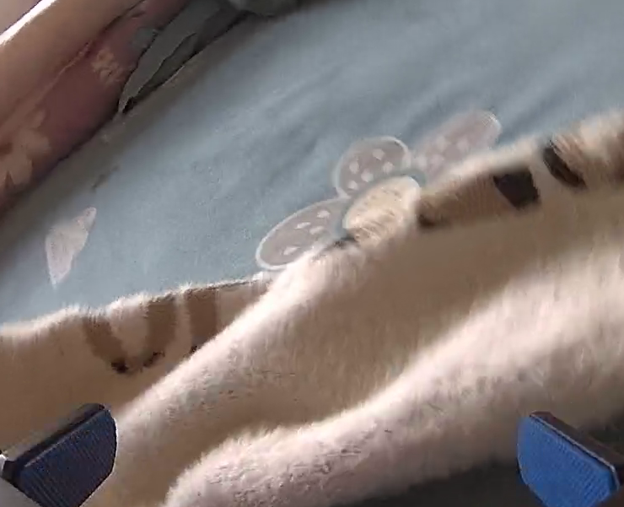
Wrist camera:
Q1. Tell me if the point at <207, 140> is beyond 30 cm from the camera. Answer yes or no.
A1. Yes

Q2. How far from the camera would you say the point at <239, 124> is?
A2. Approximately 55.7 cm

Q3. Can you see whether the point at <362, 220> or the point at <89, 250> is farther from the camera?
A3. The point at <89, 250>

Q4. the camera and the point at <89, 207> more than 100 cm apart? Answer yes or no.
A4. No

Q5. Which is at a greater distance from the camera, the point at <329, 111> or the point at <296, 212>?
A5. The point at <329, 111>

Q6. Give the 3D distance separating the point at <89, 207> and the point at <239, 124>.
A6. Approximately 19.3 cm

